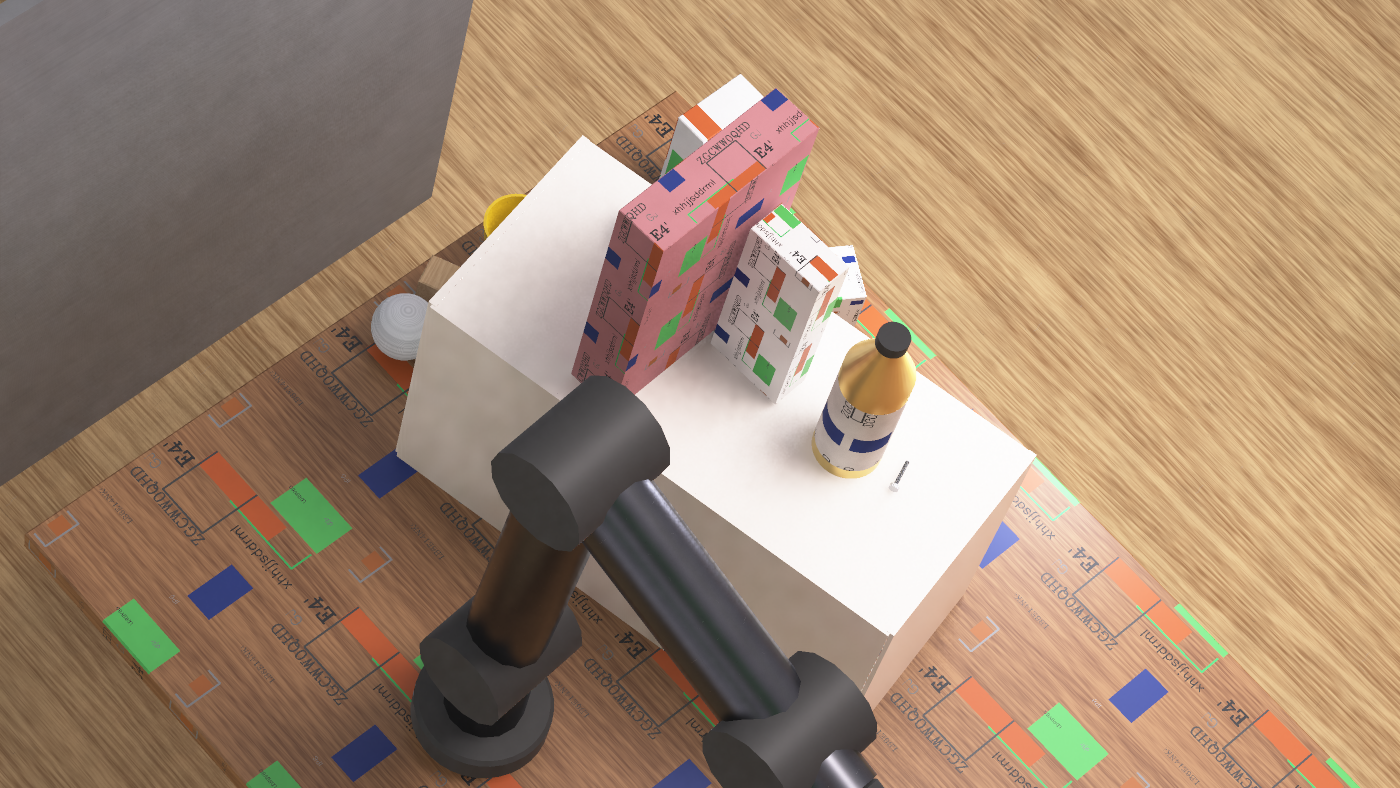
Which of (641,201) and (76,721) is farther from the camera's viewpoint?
(76,721)

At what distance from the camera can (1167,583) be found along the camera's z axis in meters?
4.646

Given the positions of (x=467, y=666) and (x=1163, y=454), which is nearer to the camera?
(x=467, y=666)

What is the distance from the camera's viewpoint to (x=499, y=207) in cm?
393.4

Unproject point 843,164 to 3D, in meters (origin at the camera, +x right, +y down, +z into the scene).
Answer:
(0.178, -0.285, 4.857)

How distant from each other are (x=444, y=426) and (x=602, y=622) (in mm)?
248

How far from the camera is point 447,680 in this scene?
11.769 ft

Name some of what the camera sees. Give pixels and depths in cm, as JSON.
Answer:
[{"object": "ball", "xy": [399, 325], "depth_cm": 385.0}, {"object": "box", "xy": [779, 303], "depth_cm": 349.5}]

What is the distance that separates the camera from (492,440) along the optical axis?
370.7cm

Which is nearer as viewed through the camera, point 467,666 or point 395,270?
point 467,666

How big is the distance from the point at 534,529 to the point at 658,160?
0.890 meters

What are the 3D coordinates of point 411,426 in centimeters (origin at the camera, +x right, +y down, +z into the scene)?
(-27.9, 3.1, 378.7)

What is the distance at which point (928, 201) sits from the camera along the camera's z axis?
485.2 centimetres

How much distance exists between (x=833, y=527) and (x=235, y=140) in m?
0.971

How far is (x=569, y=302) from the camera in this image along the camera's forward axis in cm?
362.7

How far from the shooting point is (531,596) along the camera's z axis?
340.3 centimetres

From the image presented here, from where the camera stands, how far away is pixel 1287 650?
15.191 ft

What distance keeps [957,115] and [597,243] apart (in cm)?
134.5
